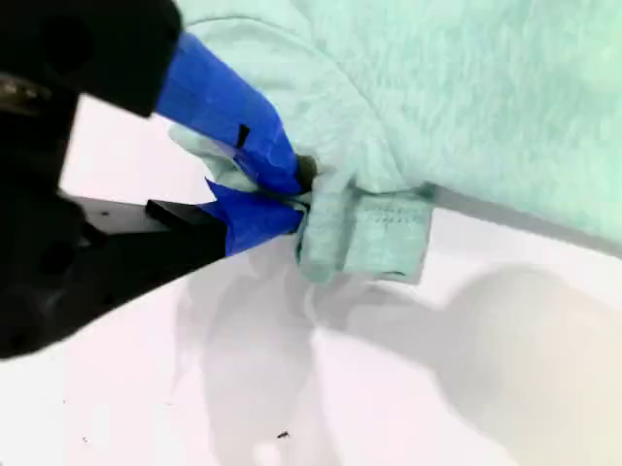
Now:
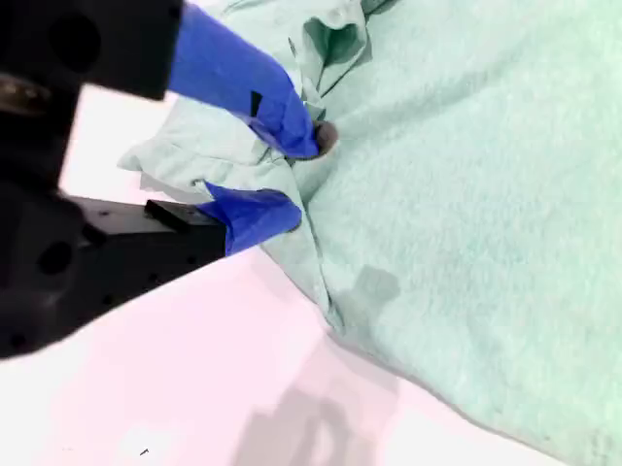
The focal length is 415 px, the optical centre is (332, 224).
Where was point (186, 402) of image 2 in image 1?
[368, 404]
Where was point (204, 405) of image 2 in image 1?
[406, 419]
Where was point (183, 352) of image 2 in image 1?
[344, 326]
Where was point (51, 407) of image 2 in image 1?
[150, 355]
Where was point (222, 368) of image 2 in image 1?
[433, 370]
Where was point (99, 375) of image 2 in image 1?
[208, 328]
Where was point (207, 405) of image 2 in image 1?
[413, 422]
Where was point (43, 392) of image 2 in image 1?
[134, 334]
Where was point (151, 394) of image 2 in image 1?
[300, 375]
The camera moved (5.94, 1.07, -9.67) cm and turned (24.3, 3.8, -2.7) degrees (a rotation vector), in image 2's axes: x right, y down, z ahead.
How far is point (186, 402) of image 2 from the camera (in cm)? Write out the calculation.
Same point in image 1: (368, 404)
Lens distortion: too large to triangulate
Depth ≈ 17.4 cm
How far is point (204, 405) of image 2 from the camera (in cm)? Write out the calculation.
Same point in image 1: (406, 419)
Lens distortion: too large to triangulate
Depth ≈ 16.9 cm
